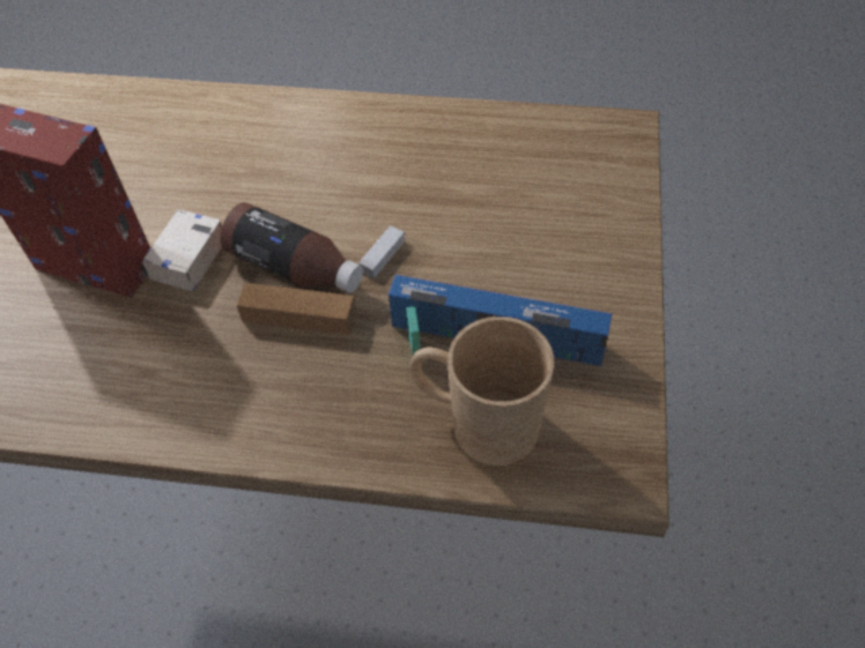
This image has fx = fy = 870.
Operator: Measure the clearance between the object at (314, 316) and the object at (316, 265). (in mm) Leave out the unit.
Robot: 7
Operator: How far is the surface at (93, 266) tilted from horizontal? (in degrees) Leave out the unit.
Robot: 90
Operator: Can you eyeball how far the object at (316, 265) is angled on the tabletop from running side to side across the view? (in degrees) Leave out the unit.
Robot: 30
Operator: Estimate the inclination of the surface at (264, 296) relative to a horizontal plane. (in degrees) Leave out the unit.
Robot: 0
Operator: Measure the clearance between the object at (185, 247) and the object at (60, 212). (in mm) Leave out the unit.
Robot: 6
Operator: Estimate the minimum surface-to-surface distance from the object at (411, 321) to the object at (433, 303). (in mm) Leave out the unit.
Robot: 9
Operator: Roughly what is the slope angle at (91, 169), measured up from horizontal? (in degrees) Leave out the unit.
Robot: 90
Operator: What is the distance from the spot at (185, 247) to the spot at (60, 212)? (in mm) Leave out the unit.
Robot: 131
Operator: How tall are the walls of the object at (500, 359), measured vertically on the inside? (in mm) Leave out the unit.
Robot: 112
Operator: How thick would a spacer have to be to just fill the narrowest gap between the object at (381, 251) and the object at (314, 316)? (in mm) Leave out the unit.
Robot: 47
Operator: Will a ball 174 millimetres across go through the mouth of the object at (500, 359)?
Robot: Nope.
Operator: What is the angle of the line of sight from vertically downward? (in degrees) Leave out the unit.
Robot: 35
